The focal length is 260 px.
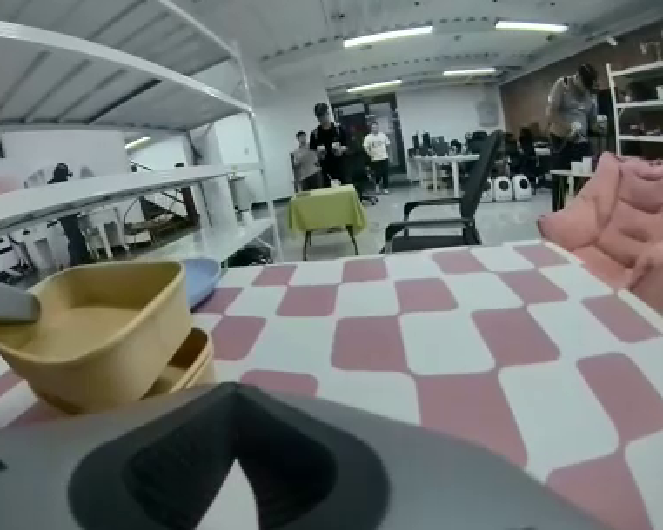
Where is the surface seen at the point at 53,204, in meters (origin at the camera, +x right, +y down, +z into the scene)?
(-0.567, -0.134, 0.340)

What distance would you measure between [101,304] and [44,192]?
0.433 meters

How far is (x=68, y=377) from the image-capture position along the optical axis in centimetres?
8.0

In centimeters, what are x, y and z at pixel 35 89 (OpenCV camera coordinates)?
(-90.3, -60.8, 39.4)

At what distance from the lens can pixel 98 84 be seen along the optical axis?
591mm

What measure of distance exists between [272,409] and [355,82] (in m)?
6.253

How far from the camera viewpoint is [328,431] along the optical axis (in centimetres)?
7.2

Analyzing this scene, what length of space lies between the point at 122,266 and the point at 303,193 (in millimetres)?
2454

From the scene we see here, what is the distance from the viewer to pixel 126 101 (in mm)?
806

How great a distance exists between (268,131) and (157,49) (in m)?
4.007

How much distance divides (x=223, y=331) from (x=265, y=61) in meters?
4.699

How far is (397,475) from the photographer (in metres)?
0.056

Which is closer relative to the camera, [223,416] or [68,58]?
[223,416]

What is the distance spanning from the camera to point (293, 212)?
251.9 cm

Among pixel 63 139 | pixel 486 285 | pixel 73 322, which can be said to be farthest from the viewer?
pixel 63 139

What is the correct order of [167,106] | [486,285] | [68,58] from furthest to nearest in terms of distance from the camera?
[167,106]
[68,58]
[486,285]

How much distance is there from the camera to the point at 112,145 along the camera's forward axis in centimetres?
250.2

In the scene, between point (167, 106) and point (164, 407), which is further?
point (167, 106)

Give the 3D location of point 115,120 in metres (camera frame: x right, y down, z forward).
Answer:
(-1.075, -0.792, 0.958)

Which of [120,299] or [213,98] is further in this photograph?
[213,98]

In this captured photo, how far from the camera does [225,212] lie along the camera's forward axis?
2.002 metres

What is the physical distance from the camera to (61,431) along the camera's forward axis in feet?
0.134

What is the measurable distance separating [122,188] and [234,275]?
17.97 inches
